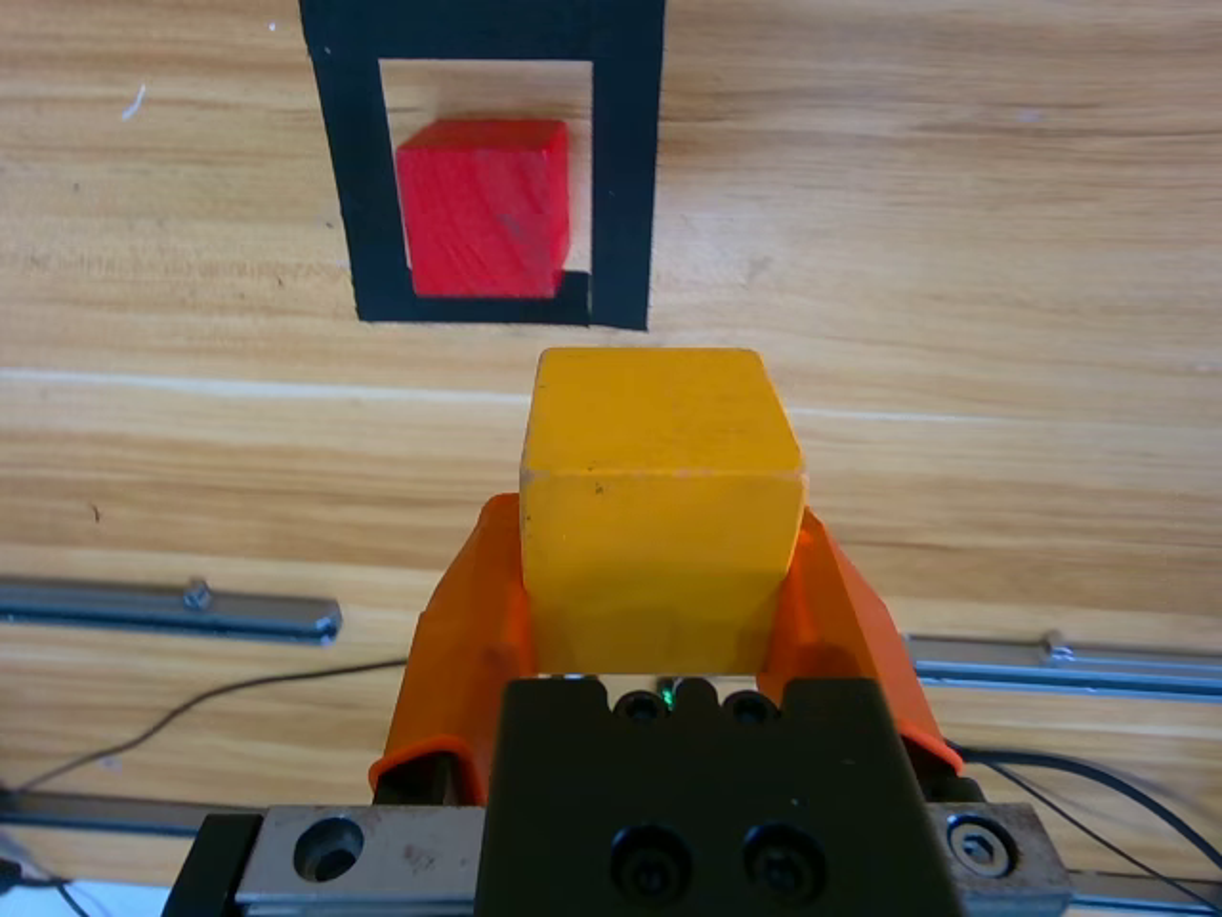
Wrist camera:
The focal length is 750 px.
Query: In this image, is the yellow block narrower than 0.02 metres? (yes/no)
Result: No
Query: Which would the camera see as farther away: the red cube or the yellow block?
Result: The red cube
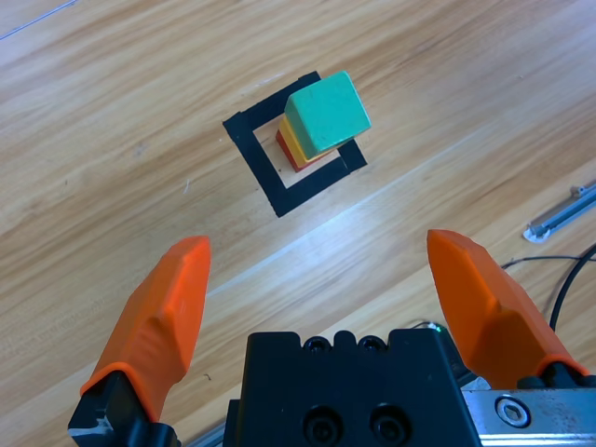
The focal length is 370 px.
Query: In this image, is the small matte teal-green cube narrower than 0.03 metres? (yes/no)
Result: No
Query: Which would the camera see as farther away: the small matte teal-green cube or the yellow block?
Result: The yellow block
